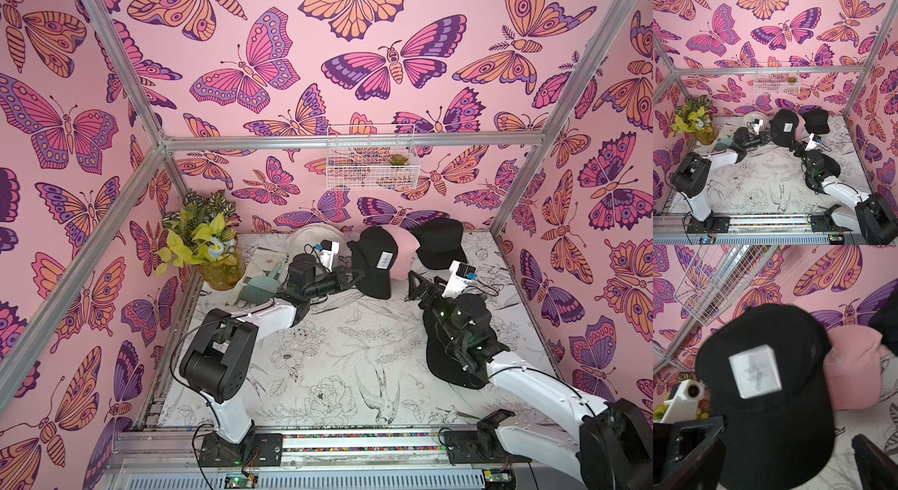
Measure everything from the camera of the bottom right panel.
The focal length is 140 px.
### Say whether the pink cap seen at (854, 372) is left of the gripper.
no

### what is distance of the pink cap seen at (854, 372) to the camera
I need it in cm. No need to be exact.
Maybe 31 cm.

